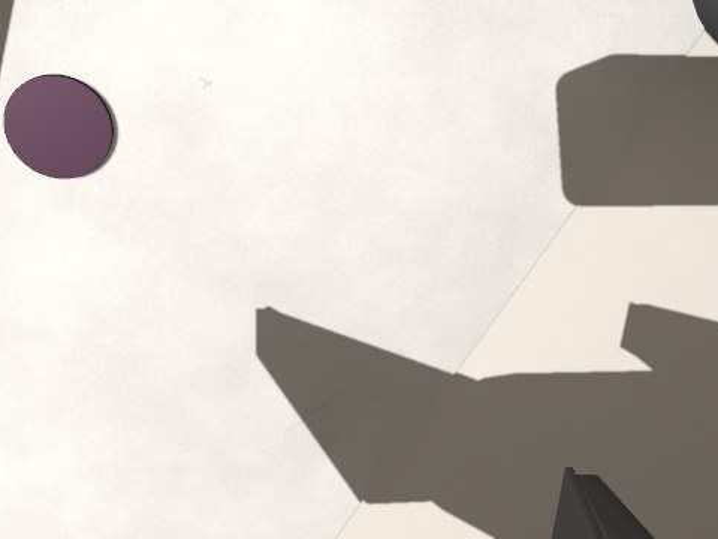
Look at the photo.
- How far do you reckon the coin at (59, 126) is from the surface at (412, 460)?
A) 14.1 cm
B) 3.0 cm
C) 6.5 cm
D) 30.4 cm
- A
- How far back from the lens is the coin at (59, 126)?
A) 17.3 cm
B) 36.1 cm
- A
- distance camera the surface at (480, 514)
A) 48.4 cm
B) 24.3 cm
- B
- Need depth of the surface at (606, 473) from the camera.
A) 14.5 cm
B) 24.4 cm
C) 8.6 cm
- B
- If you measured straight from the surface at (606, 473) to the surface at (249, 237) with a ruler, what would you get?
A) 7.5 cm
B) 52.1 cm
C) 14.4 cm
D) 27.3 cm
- C
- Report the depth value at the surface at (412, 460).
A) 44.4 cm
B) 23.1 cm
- B
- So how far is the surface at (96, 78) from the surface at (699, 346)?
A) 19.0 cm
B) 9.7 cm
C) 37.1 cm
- A
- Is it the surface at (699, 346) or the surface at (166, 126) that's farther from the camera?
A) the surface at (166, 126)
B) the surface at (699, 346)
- B
